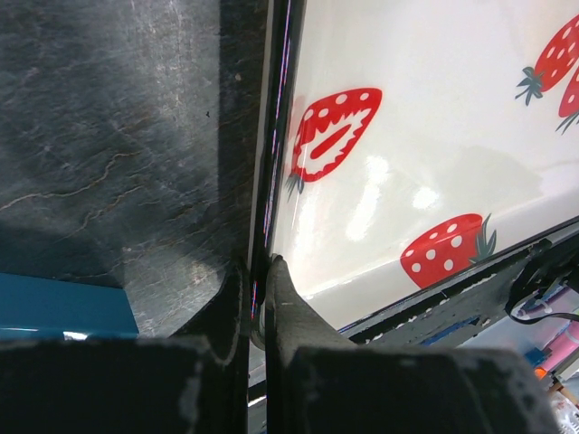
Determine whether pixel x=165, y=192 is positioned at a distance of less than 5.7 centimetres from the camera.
no
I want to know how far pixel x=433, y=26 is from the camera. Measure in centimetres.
Maybe 12.6 centimetres.
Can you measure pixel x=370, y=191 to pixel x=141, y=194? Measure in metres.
It comes to 0.093 metres.
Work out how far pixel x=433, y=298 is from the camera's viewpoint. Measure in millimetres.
Approximately 300 millimetres.
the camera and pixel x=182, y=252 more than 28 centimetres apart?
no
